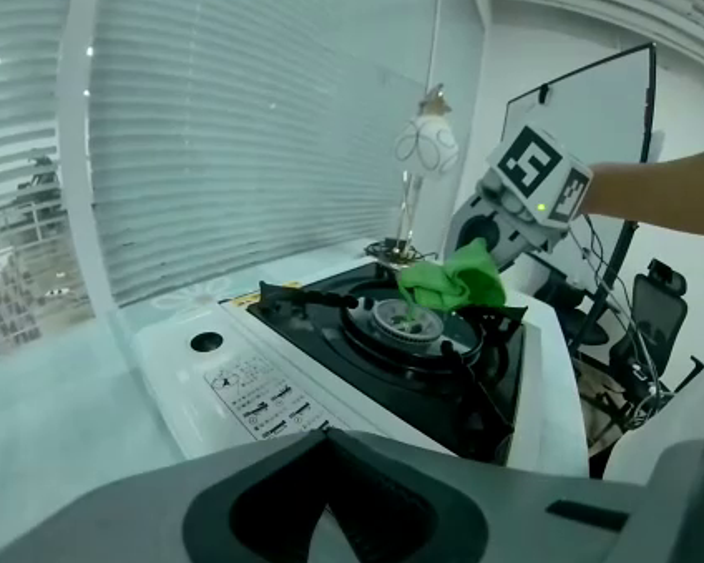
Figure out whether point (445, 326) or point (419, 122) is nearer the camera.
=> Point (445, 326).
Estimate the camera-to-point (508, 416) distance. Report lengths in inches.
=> 5.6 in.
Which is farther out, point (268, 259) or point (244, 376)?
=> Point (268, 259).
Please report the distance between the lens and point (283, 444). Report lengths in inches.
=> 3.3 in.
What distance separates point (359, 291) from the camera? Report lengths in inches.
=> 10.4 in.
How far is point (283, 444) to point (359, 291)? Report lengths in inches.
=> 7.6 in.
